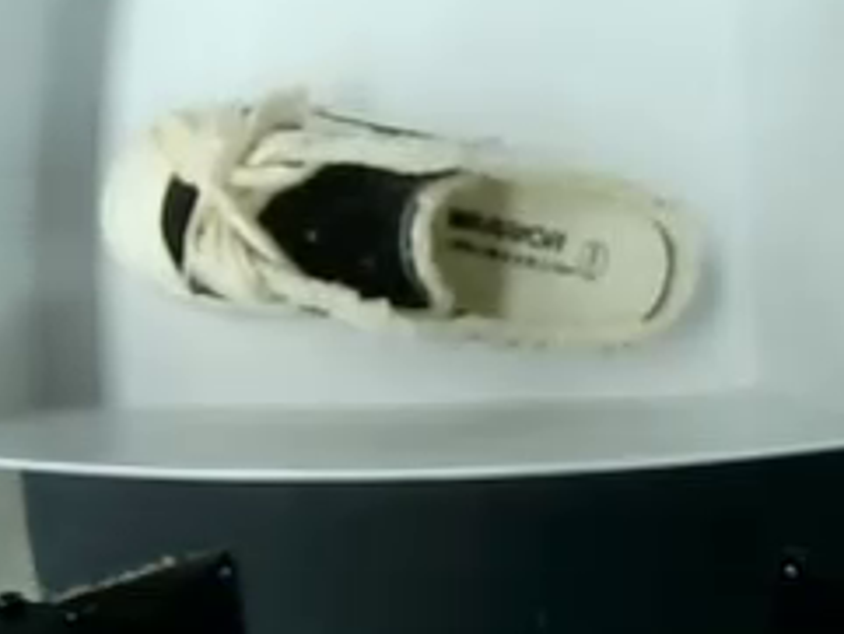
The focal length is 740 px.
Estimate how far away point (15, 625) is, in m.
0.071
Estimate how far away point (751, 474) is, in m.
0.345
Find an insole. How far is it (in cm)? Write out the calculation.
Pixel: (534, 253)
Endpoints: (547, 322), (556, 186)
Size in pixels = √((556 - 547)² + (322 - 186)²) = 136 px
True size ≈ 5.9 cm
Depth = focal length × true size / size in pixels = 740 × 5.9 / 136 = 32.1 cm
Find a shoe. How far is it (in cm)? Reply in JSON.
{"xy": [278, 204], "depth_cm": 27.5}
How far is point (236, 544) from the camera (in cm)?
34.2
